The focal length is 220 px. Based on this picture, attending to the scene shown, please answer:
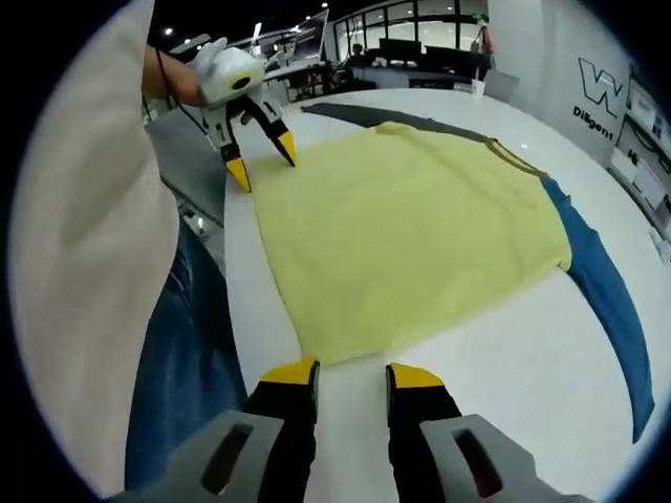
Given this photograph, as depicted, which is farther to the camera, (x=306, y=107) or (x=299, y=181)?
(x=306, y=107)

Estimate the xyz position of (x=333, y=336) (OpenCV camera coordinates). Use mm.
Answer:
(-9, 48, 137)

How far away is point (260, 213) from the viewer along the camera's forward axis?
22.2cm

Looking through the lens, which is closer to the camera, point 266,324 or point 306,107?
point 266,324

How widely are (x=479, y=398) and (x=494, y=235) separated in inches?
5.67

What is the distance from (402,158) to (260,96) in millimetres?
206

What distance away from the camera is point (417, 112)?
41.5cm

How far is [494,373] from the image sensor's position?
0.11 m

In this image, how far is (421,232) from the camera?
0.607 feet

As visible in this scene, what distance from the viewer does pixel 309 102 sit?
0.56 m

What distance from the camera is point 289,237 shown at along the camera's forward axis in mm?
195

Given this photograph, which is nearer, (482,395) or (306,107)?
(482,395)

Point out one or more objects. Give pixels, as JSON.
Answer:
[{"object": "blue strip", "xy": [602, 287]}]

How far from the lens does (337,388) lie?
0.385ft

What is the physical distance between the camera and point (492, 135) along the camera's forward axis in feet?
1.12

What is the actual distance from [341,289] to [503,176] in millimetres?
269

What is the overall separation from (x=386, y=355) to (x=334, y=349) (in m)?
0.03

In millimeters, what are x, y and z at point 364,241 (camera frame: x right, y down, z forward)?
(13, -17, 183)
